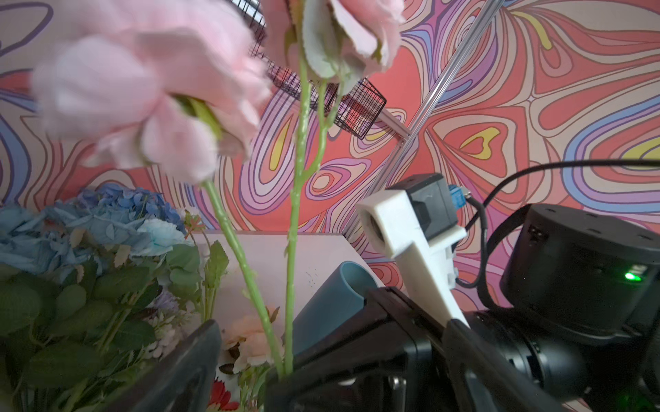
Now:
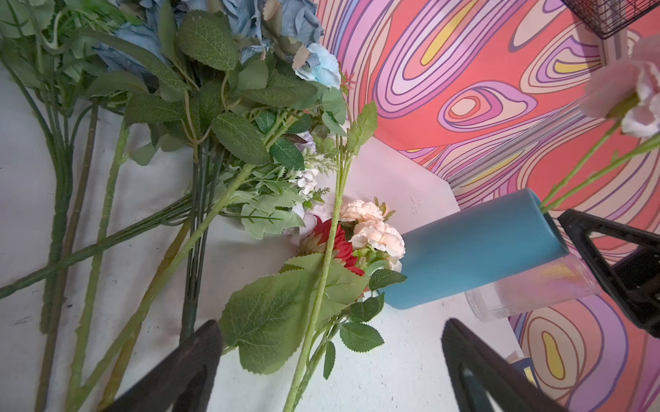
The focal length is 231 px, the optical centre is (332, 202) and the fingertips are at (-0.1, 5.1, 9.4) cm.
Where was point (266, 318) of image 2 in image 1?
out of view
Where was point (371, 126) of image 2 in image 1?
[223, 259]
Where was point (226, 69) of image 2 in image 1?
[27, 324]
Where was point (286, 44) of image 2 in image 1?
[104, 251]
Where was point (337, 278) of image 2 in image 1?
out of view
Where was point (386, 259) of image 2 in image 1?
[271, 365]
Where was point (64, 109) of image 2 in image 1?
out of view
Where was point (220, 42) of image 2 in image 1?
[16, 303]
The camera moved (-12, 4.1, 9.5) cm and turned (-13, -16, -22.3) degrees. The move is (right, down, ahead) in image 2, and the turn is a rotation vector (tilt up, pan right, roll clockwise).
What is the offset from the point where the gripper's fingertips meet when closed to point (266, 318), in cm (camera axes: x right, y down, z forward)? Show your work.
Match in image 1: out of view, so can't triangulate
Depth ≈ 18.6 cm
Right of the camera ≈ -5.3 cm
Down from the camera ≈ 8.8 cm
From the fingertips = (right, down, depth) - fingertips = (-5.3, 8.8, 18.6) - (-0.1, 5.1, 9.4) = (-5.2, 3.7, 9.2) cm
Between the fingers? no
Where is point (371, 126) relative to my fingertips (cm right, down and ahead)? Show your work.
Match in image 1: (223, 259)
Lens distortion: small
Without the rotation = (223, 259) rotated by (13, 16, 22.3) degrees = (292, 175)
Disparity in x = 292 - 371 = -79 px
Pixels from centre = 292 - 332 = -40 px
Depth = (focal length × move right - pixels from centre × move ahead) / disparity = (231 × (-12) - (-40) × 9.5) / (-79) = (-2772 - (-380)) / (-79) = -2392 / (-79) = 30.3 cm
Right of the camera ≈ 5.1 cm
Down from the camera ≈ -9.3 cm
From the fingertips = (right, down, depth) - fingertips = (5.1, -9.3, 30.3) - (-0.1, 5.1, 9.4) = (5.2, -14.4, 20.9) cm
Between the fingers? no
